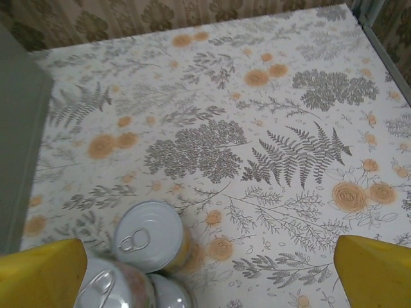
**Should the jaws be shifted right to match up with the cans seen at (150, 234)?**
nope

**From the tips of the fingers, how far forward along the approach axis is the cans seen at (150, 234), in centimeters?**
13.4 centimeters

